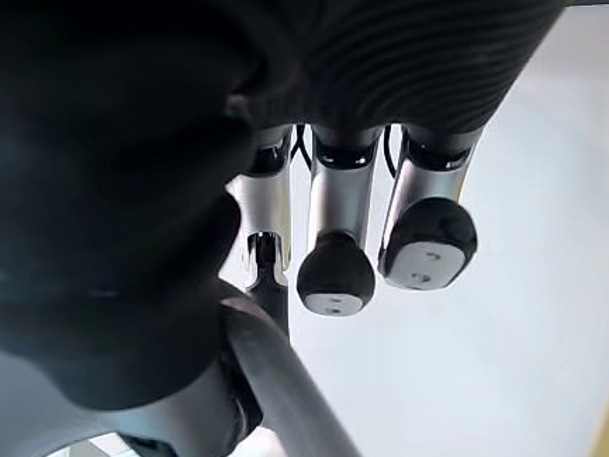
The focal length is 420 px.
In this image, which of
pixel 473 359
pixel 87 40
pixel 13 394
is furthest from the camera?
pixel 473 359

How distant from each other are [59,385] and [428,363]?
1.295 feet

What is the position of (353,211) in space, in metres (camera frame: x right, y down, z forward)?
(0.015, -0.005, 0.130)

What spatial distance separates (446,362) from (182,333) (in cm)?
38.4

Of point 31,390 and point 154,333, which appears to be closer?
point 154,333

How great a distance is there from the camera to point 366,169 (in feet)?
0.405

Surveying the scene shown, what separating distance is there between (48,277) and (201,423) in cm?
4.2

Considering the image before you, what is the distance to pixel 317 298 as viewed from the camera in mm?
135

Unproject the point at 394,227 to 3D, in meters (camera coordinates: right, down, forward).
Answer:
(0.026, 0.000, 0.122)

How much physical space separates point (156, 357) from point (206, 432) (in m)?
0.025

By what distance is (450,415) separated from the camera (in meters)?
0.395

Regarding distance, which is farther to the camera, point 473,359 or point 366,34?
point 473,359

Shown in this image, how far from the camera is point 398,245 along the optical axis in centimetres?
11.9

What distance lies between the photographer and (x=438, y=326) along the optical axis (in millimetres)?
400

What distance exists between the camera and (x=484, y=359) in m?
0.377

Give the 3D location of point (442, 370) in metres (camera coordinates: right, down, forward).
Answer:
(0.133, 0.137, 0.398)

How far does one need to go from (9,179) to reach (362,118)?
5.3 cm

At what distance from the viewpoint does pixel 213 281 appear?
65 millimetres

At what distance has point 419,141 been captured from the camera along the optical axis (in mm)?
107

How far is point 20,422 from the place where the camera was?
0.085 metres

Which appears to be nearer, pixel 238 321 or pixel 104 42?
pixel 104 42

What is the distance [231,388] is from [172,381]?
0.019 m

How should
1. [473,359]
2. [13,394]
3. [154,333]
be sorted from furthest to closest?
1. [473,359]
2. [13,394]
3. [154,333]
